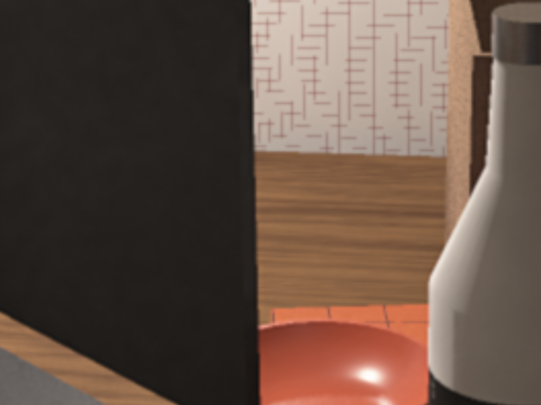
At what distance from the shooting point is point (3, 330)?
1152 millimetres

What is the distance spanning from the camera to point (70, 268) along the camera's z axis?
0.86 metres

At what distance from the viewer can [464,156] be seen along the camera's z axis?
1.01 meters

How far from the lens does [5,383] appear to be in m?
1.06
